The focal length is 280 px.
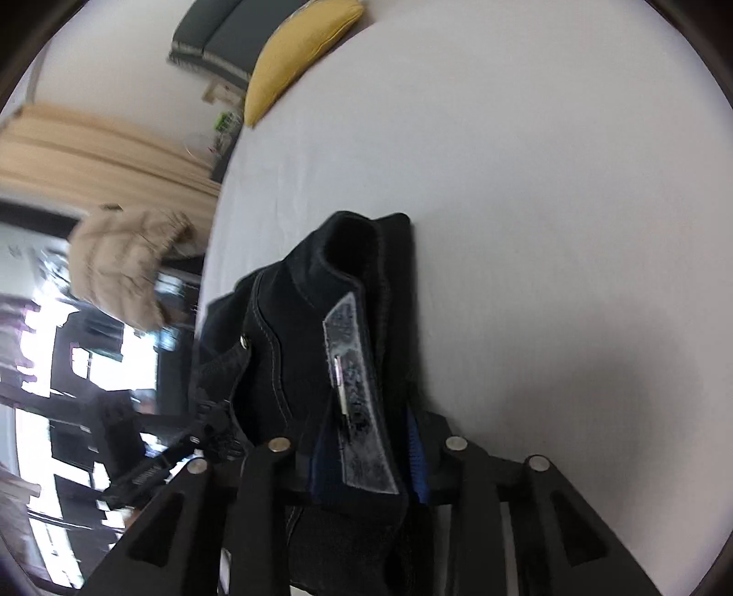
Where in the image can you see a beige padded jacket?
[123,261]

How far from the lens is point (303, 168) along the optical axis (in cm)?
26.9

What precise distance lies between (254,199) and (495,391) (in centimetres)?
40.0

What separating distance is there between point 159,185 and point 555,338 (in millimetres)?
1746

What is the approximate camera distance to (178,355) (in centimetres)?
125.0

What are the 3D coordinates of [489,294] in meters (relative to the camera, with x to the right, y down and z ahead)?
(0.050, -0.009, 0.109)

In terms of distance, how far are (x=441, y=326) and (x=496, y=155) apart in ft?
0.30

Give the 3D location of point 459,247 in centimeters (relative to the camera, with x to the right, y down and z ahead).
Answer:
(4.2, -3.1, 12.3)

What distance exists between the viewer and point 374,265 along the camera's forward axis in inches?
4.78

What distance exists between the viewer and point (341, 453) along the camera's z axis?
10.2 cm

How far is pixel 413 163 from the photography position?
0.514 ft

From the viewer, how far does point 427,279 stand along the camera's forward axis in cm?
13.3

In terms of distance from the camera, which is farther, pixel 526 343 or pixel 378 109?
pixel 378 109

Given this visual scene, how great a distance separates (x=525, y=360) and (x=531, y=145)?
0.338 ft

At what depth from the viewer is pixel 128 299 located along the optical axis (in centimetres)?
83.8

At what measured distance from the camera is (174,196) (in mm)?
1167

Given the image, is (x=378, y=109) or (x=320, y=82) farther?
(x=320, y=82)

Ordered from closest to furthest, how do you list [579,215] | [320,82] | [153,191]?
[579,215] < [320,82] < [153,191]
